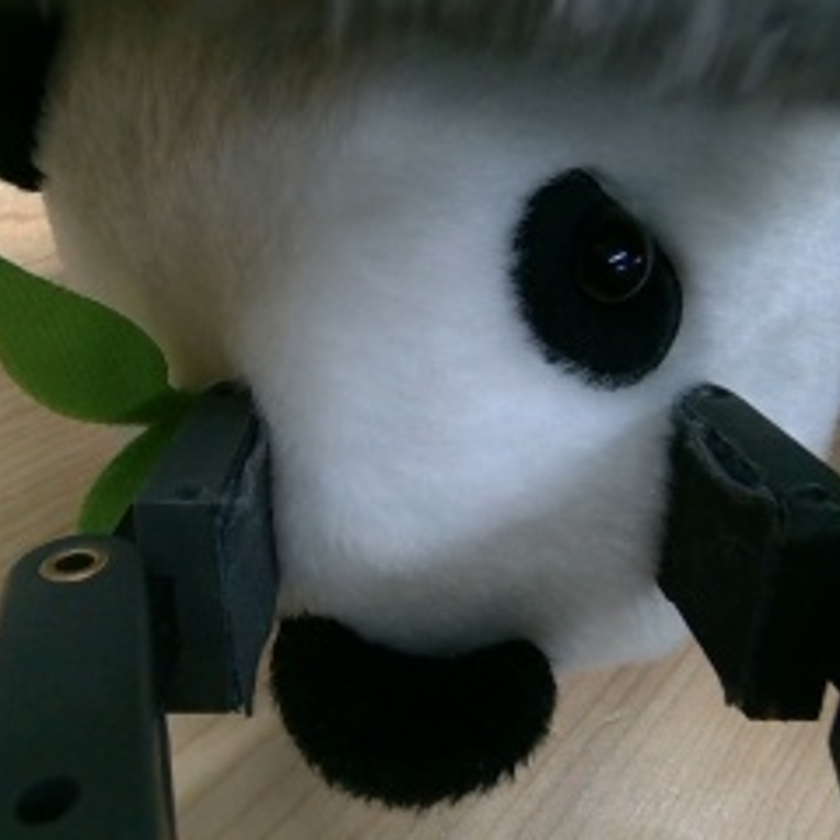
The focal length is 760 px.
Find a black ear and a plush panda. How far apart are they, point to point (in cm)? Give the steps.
Black ear: at (418, 726), depth ≈ 8.2 cm
Plush panda: at (474, 218), depth ≈ 7.6 cm
Difference across the image ≈ 5.4 cm
Depth difference = 8.2 - 7.6 = 0.6 cm
Distance = √(difference across the image² + depth difference²) = √(5.4² + 0.6²) = 5.4 cm
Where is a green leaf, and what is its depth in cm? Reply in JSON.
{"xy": [71, 351], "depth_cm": 10.6}
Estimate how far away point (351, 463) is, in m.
0.077
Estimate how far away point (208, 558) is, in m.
0.068
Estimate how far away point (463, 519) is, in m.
0.078
